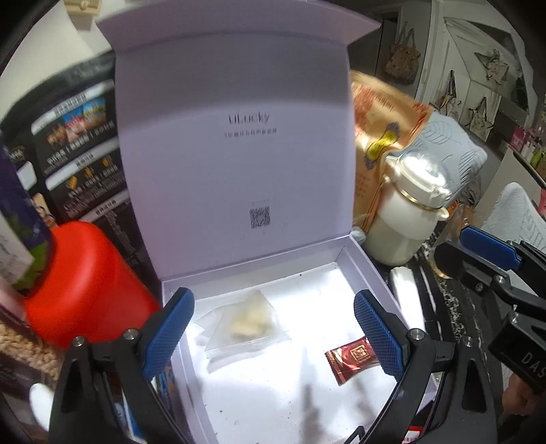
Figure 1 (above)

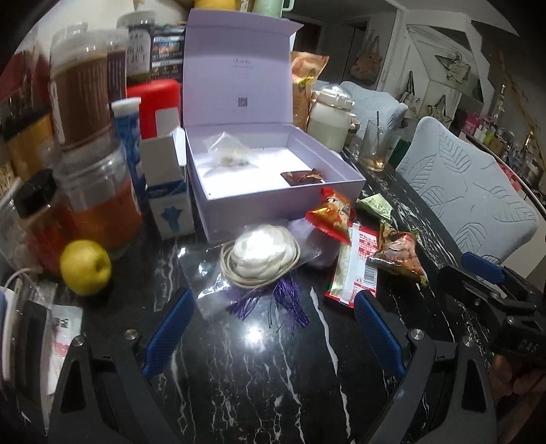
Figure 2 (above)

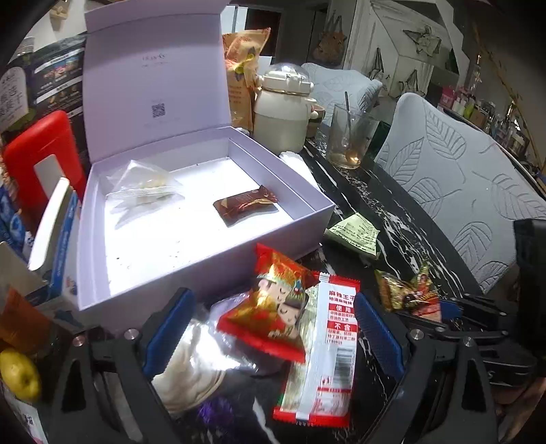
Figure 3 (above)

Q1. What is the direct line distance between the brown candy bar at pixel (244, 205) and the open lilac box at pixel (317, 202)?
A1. 8cm

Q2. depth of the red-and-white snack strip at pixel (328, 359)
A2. 13cm

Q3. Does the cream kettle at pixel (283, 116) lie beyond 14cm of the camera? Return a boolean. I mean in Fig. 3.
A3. True

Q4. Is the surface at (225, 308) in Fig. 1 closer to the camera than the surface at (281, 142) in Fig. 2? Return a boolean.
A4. True

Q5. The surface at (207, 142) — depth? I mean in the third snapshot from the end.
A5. 15cm

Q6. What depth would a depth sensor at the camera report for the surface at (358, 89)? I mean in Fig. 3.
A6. 48cm

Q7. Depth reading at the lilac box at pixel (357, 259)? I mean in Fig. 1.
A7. 24cm

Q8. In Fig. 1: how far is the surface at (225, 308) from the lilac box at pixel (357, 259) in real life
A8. 17cm

